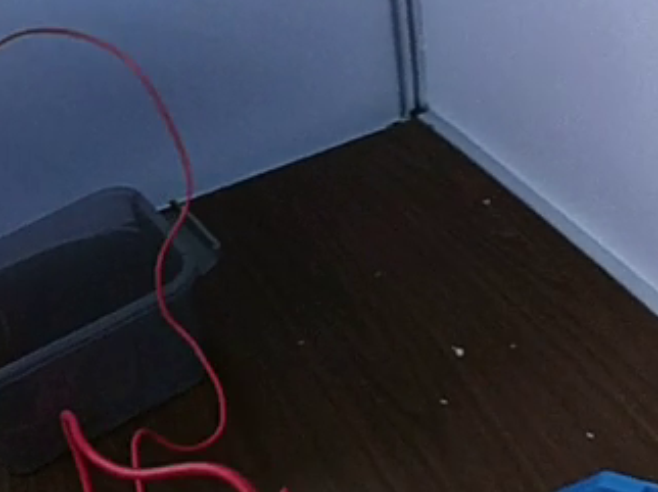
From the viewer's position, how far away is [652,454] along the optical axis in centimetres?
48.8

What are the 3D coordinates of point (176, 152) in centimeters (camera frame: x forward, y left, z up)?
(83.7, 18.8, 11.5)

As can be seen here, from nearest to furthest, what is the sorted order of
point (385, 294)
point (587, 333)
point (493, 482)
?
1. point (493, 482)
2. point (587, 333)
3. point (385, 294)

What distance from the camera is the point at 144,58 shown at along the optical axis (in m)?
0.75

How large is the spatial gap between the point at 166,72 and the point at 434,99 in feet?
1.17

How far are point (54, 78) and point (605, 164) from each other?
0.59 m

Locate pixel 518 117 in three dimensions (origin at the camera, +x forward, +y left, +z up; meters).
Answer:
(0.747, -0.212, 0.139)

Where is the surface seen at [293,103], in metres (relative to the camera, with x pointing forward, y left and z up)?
(0.872, 0.045, 0.182)

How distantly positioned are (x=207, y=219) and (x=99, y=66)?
0.21m

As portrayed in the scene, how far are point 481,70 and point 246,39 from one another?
28.0cm

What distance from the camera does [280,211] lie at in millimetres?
778

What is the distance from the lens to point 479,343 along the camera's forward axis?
600 millimetres

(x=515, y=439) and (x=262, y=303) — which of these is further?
(x=262, y=303)

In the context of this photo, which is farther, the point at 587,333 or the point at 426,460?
the point at 587,333

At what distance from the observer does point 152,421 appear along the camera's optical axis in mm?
571

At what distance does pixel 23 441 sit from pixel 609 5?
60.9 centimetres

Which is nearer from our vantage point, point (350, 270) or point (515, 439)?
point (515, 439)

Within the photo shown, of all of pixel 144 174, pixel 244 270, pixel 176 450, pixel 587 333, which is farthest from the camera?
pixel 144 174

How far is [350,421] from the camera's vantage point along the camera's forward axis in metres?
0.55

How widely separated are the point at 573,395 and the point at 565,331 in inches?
2.72

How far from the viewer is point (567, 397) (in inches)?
21.36

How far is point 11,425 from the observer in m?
0.48

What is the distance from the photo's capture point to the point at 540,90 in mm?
687
